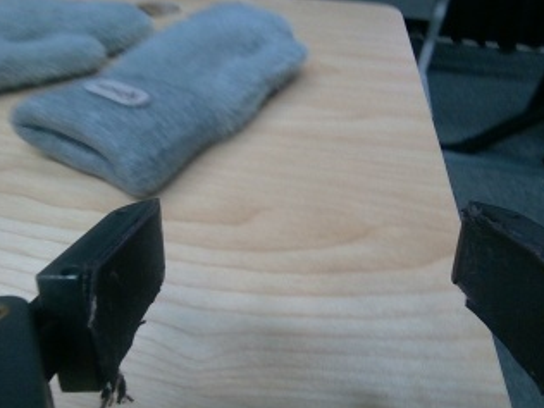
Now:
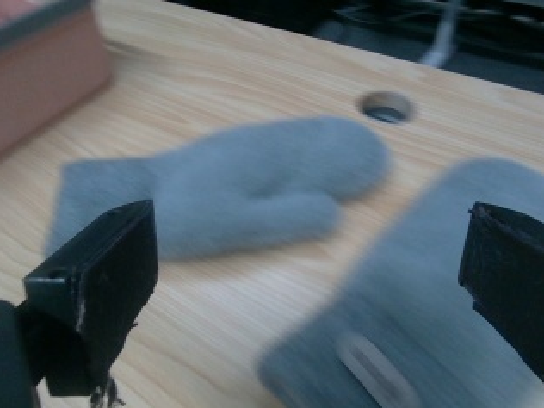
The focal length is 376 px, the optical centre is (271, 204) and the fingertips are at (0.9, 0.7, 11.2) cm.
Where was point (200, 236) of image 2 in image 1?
out of view
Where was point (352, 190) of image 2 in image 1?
[113, 37]
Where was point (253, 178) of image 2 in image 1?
[13, 27]
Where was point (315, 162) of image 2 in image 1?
[77, 18]
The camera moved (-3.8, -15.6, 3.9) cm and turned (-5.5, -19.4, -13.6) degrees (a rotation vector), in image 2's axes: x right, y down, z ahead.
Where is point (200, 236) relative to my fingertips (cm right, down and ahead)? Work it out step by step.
Same point in image 1: out of view, so can't triangulate
Depth ≈ 21.9 cm
Right of the camera = (x − centre x) × depth ÷ focal length = (200 − 271) × 21.9 ÷ 376 = -4.1 cm
Down from the camera = (y − centre y) × depth ÷ focal length = (236 − 204) × 21.9 ÷ 376 = 1.9 cm
From the fingertips = (right, down, depth) − fingertips = (-4.1, 1.9, 21.9) − (0.9, 0.7, 11.2) = (-5.0, 1.2, 10.7) cm
Between the fingers? no
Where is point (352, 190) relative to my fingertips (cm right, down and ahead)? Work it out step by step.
Same point in image 1: (113, 37)
Lens distortion: small
Without the rotation = (113, 37) rotated by (5.5, 19.4, 13.6) degrees = (290, -14)
Shift in y = -14 − 190 = -204 px
Pixels from centre = -14 − 204 = -218 px
Depth = (focal length × move down − pixels from centre × move ahead) ÷ shift = (376 × (-15.6) − (-218) × 3.9) ÷ (-204) = (-5865.6 − (-850.2)) ÷ (-204) = -5015.4 ÷ (-204) = 24.6 cm
Right of the camera = (x − centre x) × depth ÷ focal length = (352 − 271) × 24.6 ÷ 376 = 5.3 cm
Down from the camera = (y − centre y) × depth ÷ focal length = (190 − 204) × 24.6 ÷ 376 = -0.9 cm
From the fingertips = (right, down, depth) − fingertips = (5.3, -0.9, 24.6) − (0.9, 0.7, 11.2) = (4.4, -1.6, 13.4) cm
Between the fingers? no
